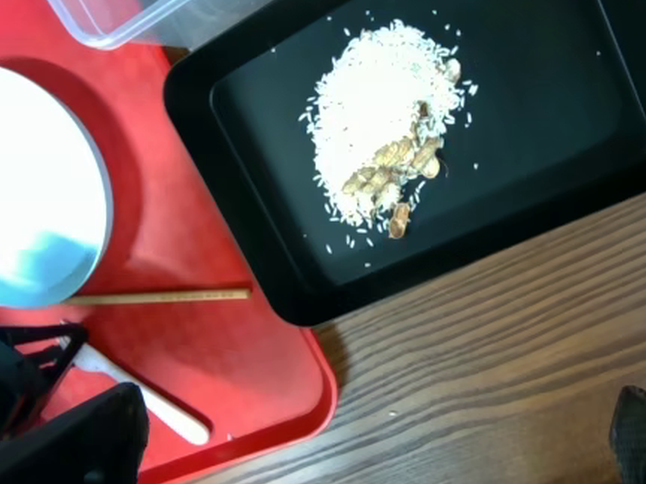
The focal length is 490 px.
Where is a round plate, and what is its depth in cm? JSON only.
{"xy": [9, 202], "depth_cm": 37.9}
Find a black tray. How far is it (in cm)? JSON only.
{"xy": [580, 139], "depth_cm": 29.5}
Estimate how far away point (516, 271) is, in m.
0.323
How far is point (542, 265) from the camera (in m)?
0.319
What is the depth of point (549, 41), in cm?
28.5
